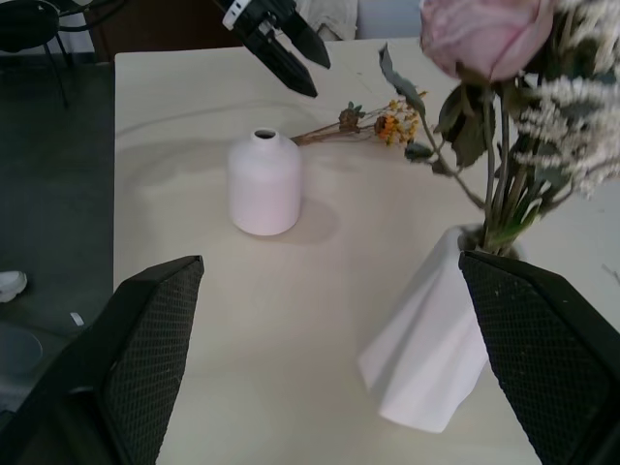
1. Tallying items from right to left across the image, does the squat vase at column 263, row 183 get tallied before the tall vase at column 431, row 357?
no
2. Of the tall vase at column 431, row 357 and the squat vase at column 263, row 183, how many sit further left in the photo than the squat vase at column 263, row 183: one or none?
none
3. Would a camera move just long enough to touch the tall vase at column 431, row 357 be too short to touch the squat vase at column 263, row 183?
yes
